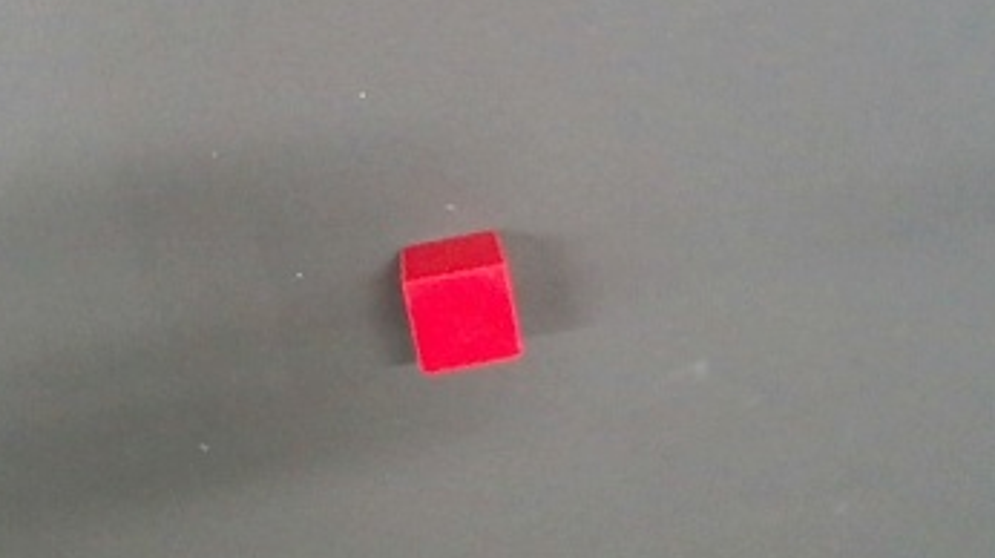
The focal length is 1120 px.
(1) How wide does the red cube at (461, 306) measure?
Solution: 4 cm
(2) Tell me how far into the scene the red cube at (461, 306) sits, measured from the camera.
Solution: 38 cm
